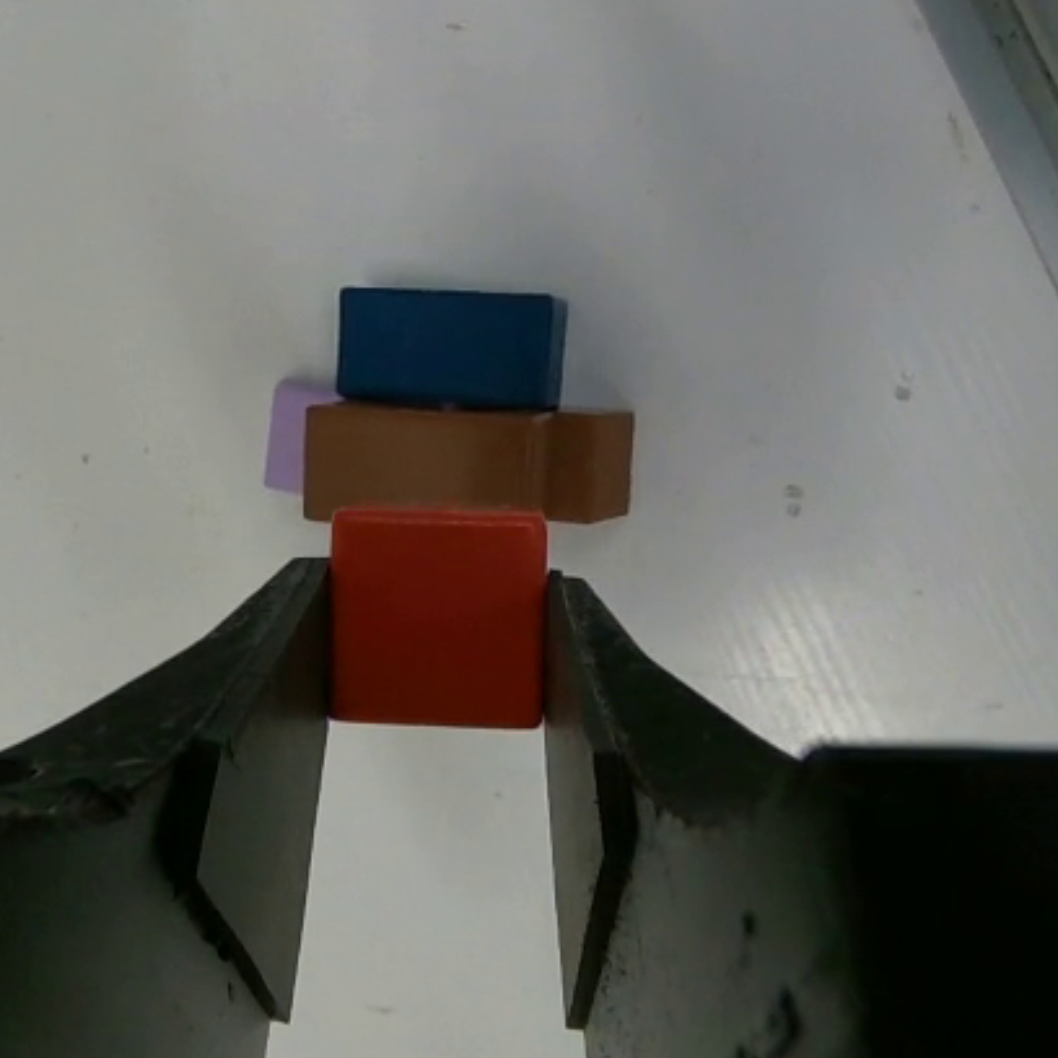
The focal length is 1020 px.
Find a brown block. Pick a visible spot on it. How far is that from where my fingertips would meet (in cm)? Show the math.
Where the fingertips would meet: at (438, 598), depth: about 14.9 cm
Brown block: at (442, 462), depth: about 24.9 cm
Ahead = object depth - fingertip depth = 24.9 - 14.9 = 10.0 cm
Right of the fingertips: about -0.3 cm
Down from the fingertips: about -2.2 cm
Total distance = sqrt(ahead^2 + right^2 + down^2) = sqrt(10.0^2 + (-0.3)^2 + (-2.2)^2) = 10.2 cm
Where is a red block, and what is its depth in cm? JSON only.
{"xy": [436, 615], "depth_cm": 14.0}
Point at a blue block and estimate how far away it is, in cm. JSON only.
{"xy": [449, 343], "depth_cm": 27.2}
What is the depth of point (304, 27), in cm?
30.0
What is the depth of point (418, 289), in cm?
30.1
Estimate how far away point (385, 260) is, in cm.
30.3
